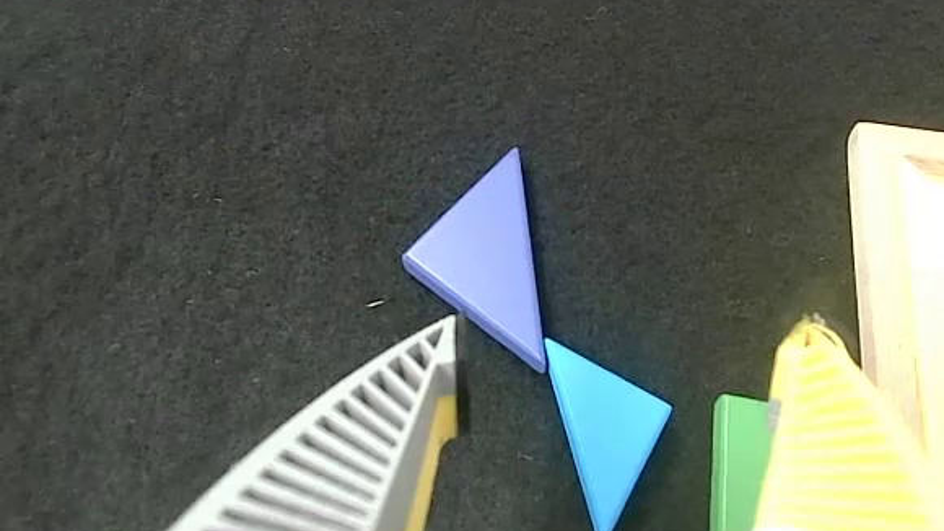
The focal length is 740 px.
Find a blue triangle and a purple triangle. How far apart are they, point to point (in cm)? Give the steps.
Blue triangle: pixel (607, 427), depth ≈ 17.2 cm
Purple triangle: pixel (482, 258), depth ≈ 19.5 cm
Difference in the image plane ≈ 4.8 cm
Depth difference = 19.5 - 17.2 = 2.3 cm
Total distance = sqrt(difference in the image plane^2 + depth difference^2) = sqrt(4.8^2 + 2.3^2) = 5.3 cm
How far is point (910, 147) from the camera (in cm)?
20.7
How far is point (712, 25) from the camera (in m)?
0.244
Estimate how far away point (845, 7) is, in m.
0.245
